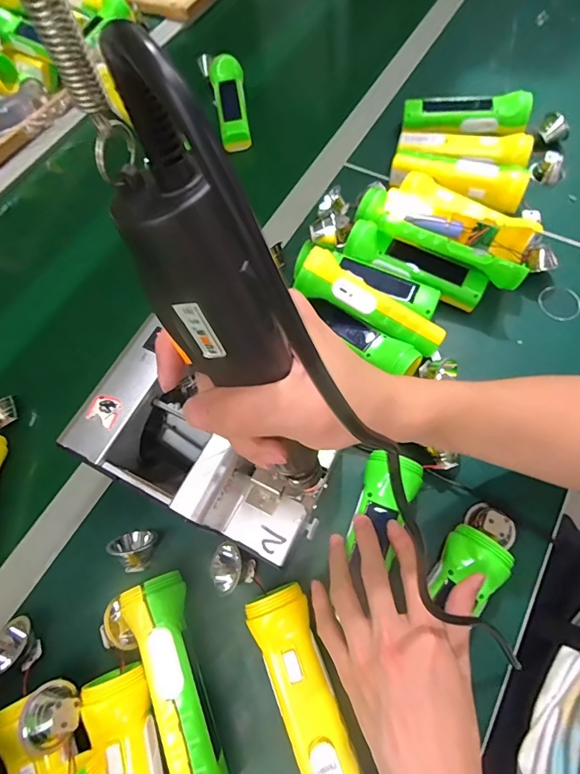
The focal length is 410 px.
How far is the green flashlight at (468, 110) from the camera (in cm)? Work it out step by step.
Endpoints: (402, 121), (532, 110)
True size ≈ 18.3 cm
Size in pixels = √((532 − 402)² + (121 − 110)²) = 130 px
Distance from the camera = focal length × true size ÷ size in pixels = 410 × 18.3 ÷ 130 = 57.7 cm
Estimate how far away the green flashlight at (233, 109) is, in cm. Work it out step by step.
Endpoints: (222, 53), (242, 151)
True size ≈ 15.6 cm
Size in pixels = √((242 − 222)² + (151 − 53)²) = 100 px
Distance from the camera = focal length × true size ÷ size in pixels = 410 × 15.6 ÷ 100 = 64.0 cm
